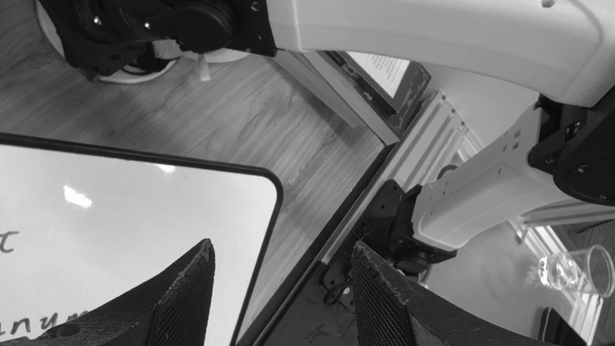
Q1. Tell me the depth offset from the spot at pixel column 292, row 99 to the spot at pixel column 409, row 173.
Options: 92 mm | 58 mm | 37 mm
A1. 92 mm

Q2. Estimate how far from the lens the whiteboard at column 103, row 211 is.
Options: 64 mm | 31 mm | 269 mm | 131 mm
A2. 269 mm

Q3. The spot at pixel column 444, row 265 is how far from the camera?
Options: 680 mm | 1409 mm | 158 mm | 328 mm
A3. 680 mm

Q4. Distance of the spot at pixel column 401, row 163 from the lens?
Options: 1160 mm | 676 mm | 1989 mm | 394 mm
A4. 676 mm

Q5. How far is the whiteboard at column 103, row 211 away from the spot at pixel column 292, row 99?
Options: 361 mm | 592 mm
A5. 361 mm

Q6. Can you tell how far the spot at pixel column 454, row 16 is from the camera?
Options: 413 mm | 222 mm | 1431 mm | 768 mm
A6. 222 mm

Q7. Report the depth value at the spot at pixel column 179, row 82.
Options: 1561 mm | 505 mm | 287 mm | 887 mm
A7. 505 mm

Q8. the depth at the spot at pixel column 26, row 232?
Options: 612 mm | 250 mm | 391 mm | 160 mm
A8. 250 mm

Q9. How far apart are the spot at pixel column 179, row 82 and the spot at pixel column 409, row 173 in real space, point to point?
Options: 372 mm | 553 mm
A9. 372 mm

